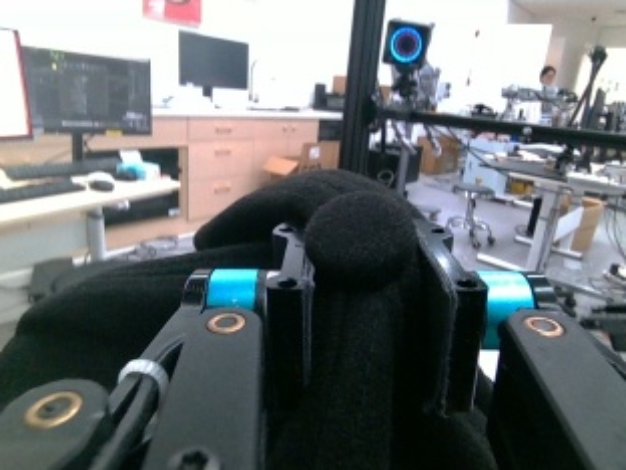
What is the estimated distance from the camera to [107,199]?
1469 millimetres

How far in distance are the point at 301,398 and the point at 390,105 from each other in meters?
1.466

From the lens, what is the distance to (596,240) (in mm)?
3564

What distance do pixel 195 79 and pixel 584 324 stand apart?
10.318 ft

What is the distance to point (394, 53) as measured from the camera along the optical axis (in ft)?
4.249

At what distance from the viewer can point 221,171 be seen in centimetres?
308.4

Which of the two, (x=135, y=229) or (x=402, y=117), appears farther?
(x=135, y=229)

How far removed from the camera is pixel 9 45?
4.678 feet

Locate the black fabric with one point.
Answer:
[93, 316]

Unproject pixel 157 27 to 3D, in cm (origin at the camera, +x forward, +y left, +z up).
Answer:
(315.9, 112.8, 151.0)

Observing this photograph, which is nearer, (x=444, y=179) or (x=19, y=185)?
(x=19, y=185)

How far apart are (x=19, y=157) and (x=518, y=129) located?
6.897ft

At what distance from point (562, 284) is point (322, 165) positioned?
177.6 centimetres

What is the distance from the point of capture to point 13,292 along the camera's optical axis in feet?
6.829

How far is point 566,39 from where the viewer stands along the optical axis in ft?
16.888

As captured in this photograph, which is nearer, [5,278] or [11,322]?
[11,322]

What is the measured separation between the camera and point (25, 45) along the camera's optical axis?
4.924 feet

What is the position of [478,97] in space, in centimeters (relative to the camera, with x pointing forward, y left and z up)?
(531.5, -203.7, 169.1)
